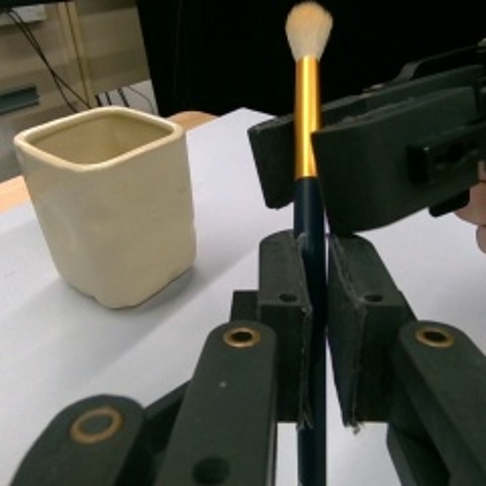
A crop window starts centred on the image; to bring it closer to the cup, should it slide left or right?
left

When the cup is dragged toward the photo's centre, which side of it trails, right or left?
left

